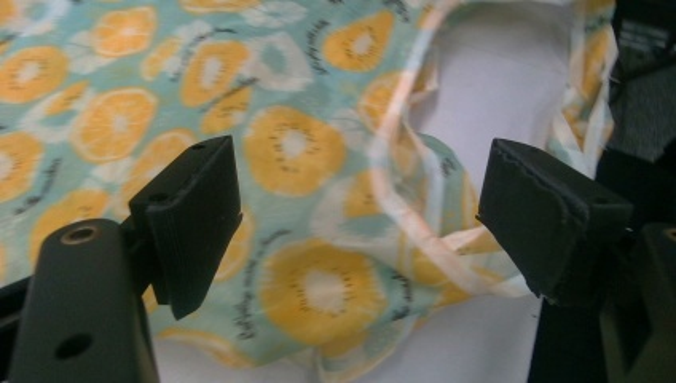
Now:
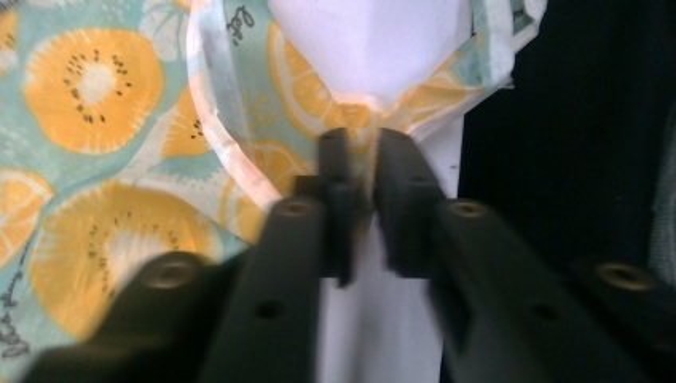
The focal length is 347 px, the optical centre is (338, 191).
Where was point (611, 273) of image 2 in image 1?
on the gripper
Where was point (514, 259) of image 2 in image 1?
on the gripper
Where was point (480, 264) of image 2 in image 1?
on the gripper
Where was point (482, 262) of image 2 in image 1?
on the gripper
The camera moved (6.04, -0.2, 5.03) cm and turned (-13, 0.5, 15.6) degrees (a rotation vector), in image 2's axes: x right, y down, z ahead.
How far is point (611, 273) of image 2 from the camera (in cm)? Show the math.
Same point in image 1: it moves with the camera, so can't triangulate
Depth: about 6.0 cm
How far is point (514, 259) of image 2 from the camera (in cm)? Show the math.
Same point in image 1: it moves with the camera, so can't triangulate
Depth: about 6.0 cm
